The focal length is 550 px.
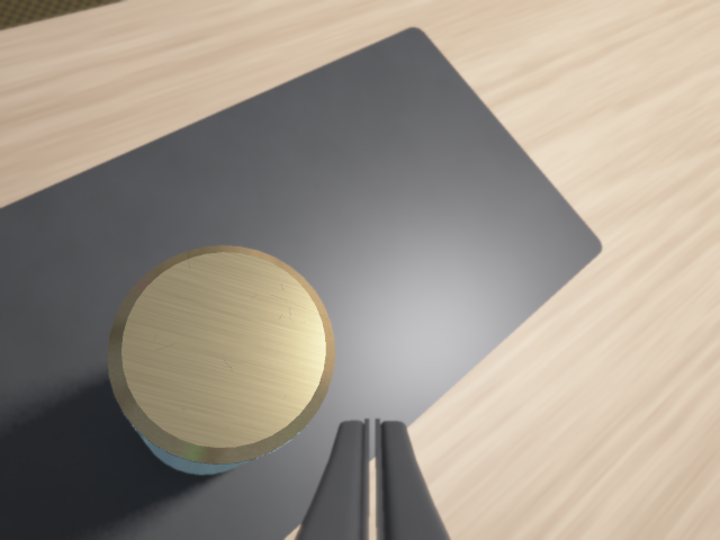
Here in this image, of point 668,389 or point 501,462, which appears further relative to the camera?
point 668,389

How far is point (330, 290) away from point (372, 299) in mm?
25

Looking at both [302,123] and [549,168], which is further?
[549,168]

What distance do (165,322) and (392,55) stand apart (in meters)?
0.294

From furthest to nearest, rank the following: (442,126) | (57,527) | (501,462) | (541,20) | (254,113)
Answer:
(541,20)
(442,126)
(254,113)
(501,462)
(57,527)

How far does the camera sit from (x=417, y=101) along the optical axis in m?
0.378

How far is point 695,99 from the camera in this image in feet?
1.553

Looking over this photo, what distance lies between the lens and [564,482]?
12.16 inches

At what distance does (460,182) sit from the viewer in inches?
14.31

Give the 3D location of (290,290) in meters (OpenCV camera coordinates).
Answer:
(-0.022, 0.007, 0.171)

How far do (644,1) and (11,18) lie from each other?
4.171 ft

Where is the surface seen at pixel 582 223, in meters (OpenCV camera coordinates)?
(0.155, -0.033, 0.382)

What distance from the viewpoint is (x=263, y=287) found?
0.169 metres

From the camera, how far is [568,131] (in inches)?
16.25

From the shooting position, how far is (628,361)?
35.2 cm

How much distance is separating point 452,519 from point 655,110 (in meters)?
0.366

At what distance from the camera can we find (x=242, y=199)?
1.026 ft
